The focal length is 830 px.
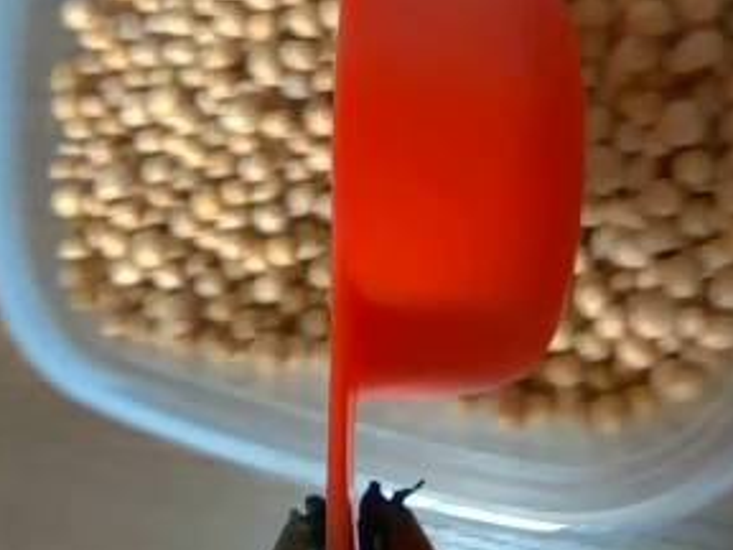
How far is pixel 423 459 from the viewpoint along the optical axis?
0.479ft

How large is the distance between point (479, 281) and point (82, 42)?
0.118m

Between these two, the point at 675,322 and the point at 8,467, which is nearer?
the point at 675,322

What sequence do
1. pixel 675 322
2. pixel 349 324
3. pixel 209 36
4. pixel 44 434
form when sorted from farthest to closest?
pixel 44 434, pixel 209 36, pixel 675 322, pixel 349 324

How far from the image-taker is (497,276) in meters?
0.097

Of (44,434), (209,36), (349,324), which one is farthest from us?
(44,434)

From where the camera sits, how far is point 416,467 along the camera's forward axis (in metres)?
0.146

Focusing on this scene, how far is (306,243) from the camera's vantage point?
16.6cm

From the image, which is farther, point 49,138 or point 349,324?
point 49,138

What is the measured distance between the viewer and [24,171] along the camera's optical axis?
174 mm

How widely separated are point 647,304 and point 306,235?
6.6cm

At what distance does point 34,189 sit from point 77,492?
13.8cm

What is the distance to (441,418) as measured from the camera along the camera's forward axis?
150mm

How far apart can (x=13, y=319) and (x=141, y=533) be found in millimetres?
118

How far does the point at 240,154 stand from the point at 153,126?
0.068ft

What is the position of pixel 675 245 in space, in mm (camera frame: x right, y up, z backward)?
(50, 5, -137)

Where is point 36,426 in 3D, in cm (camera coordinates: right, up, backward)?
(-11.4, -5.2, -27.9)

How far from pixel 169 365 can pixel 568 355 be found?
0.262 feet

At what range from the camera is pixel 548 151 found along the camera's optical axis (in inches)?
3.90

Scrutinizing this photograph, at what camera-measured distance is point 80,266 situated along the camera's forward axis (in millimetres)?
177

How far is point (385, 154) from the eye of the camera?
9.5cm

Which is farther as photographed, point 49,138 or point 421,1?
point 49,138

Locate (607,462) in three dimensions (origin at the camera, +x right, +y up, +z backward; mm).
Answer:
(38, -30, -132)
